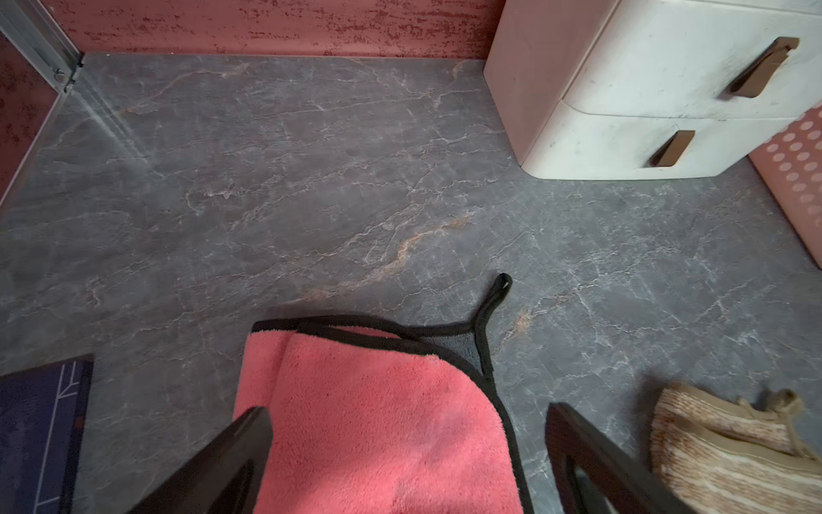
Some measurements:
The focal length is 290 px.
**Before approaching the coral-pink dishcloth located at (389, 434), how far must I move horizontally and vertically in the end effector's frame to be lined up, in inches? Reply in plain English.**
Aligning the claw with the coral-pink dishcloth located at (389, 434) in the end effector's frame takes 0.4 inches to the left and 3.1 inches down.

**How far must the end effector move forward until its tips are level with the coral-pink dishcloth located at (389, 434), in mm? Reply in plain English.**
The approach depth from the fingertips to the coral-pink dishcloth located at (389, 434) is about 45 millimeters.

